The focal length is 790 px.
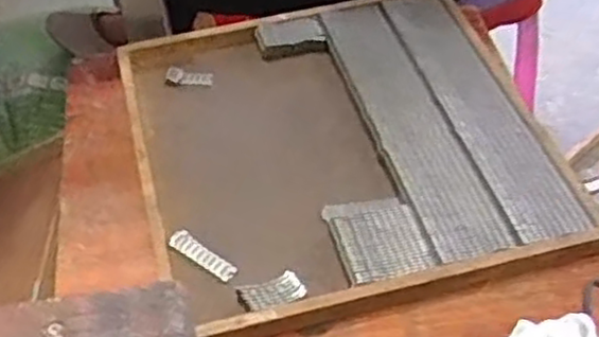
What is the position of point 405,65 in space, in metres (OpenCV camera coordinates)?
(0.118, -0.115, 0.877)

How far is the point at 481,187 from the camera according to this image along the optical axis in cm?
76.0

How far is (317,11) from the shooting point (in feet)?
3.12

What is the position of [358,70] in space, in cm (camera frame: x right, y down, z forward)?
(6.6, -10.8, 86.9)

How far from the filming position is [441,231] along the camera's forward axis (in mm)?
723

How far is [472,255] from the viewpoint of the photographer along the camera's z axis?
0.70 m

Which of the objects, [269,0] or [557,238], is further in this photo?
[269,0]

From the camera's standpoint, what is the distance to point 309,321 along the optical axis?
0.67 metres

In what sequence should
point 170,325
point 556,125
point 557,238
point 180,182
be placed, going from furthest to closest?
point 556,125, point 180,182, point 557,238, point 170,325

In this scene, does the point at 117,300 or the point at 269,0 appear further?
the point at 269,0

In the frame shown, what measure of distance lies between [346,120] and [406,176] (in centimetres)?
12.7

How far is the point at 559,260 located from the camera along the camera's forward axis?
0.71 m

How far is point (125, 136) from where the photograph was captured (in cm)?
84.4

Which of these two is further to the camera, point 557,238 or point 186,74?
point 186,74

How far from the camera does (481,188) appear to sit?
75.9 cm

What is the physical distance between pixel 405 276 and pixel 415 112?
21.4cm

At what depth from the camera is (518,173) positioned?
765mm

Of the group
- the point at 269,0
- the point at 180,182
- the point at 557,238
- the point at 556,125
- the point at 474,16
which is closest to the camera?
the point at 557,238

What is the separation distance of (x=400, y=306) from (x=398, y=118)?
0.730 ft

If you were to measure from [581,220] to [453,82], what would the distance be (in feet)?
0.75

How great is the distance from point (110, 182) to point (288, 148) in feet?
0.62

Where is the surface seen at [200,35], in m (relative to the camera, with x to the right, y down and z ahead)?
(-0.117, -0.158, 0.926)

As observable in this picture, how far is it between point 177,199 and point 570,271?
37.0 centimetres
